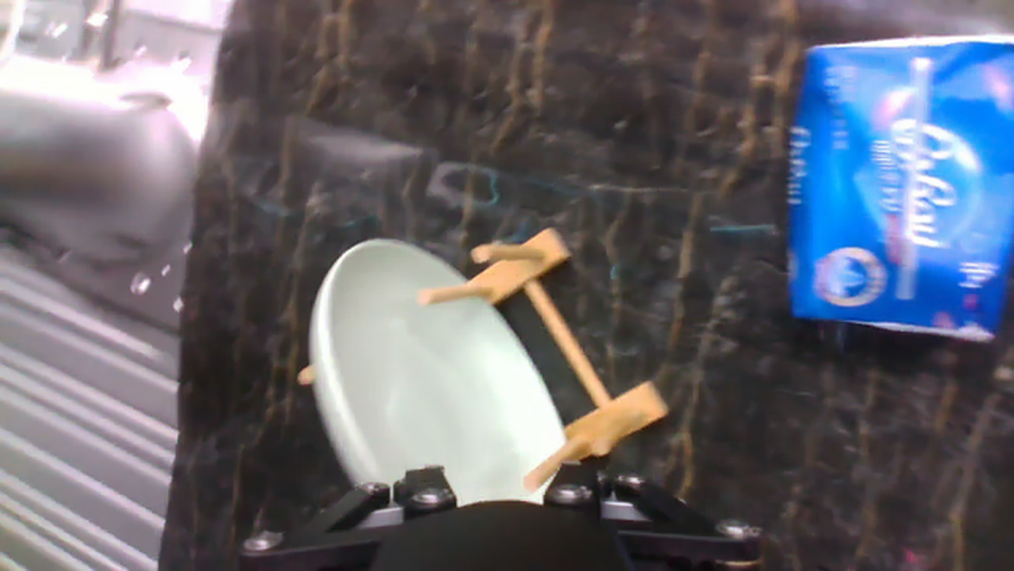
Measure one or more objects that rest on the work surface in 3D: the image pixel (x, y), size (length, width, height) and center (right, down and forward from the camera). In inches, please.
1. wooden plate stand: [512, 268]; [5.5, 3.8, 2.5]; [0.7, 1.7, 17.2] in

